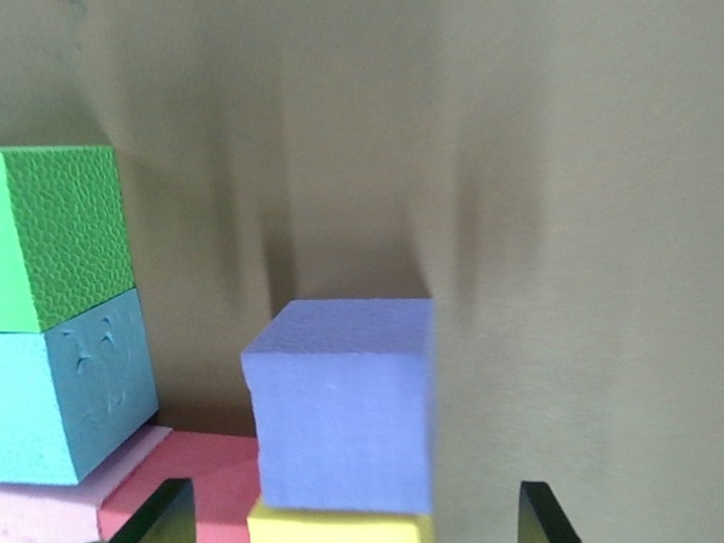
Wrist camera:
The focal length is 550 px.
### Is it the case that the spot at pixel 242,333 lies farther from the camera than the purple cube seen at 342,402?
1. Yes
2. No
1.

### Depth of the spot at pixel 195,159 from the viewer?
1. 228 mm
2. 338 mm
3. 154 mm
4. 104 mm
1.

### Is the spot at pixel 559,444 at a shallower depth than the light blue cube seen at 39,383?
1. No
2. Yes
1.

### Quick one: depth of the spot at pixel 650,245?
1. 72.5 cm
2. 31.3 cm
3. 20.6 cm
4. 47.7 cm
3.

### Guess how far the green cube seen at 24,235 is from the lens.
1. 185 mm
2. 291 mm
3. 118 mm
1.

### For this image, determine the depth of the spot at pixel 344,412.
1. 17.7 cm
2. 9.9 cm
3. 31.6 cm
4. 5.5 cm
1.

